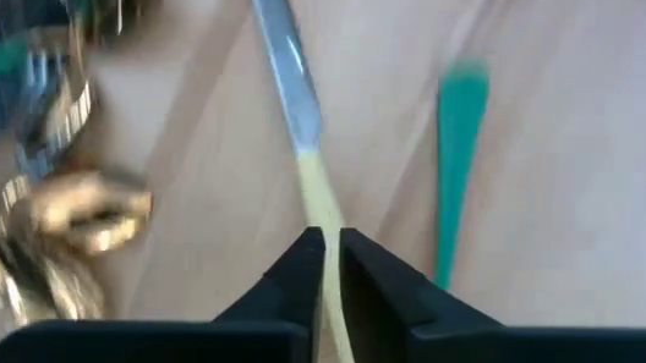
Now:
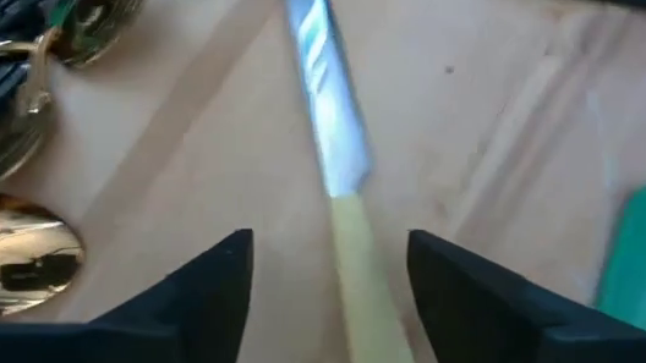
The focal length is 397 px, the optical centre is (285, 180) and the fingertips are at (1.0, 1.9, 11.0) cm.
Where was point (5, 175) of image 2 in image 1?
[78, 143]
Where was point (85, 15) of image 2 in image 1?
[104, 6]
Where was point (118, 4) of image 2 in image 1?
out of view
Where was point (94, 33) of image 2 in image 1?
[115, 21]
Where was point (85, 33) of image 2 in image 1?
[107, 22]
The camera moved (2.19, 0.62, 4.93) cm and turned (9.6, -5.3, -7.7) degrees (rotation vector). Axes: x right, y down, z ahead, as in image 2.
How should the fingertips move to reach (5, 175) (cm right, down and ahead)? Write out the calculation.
In image 1: (78, 143)
Lens distortion: small
With the camera's turn undone = (78, 143) rotated by (-9.6, 5.3, 7.7) degrees = (126, 186)
Shift in x = 126 - 5 = 121 px
Pixels from centre = 126 - 285 = -159 px
Depth = (focal length * move right - pixels from centre * move ahead) / shift = (397 * 2.19 - (-159) * 4.93) / 121 = (869.43 - (-783.87)) / 121 = 1653.3 / 121 = 13.7 cm
Right of the camera = (x - centre x) * depth / focal length = (5 - 285) * 13.7 / 397 = -9.7 cm
Down from the camera = (y - centre y) * depth / focal length = (175 - 180) * 13.7 / 397 = -0.2 cm
Offset = (right, down, depth) - fingertips = (-9.7, -0.2, 13.7) - (1.0, 1.9, 11.0) = (-10.7, -2.1, 2.7) cm
Between the fingers? no
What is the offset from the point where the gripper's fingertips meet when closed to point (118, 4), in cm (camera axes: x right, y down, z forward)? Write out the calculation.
In image 1: out of view, so can't triangulate
Depth ~ 14.6 cm
Right of the camera = (x - centre x) * depth / focal length = (118 - 285) * 14.6 / 397 = -6.1 cm
Down from the camera = (y - centre y) * depth / focal length = (4 - 180) * 14.6 / 397 = -6.5 cm
Offset = (right, down, depth) - fingertips = (-6.1, -6.5, 14.6) - (1.0, 1.9, 11.0) = (-7.1, -8.4, 3.6) cm
Between the fingers? no
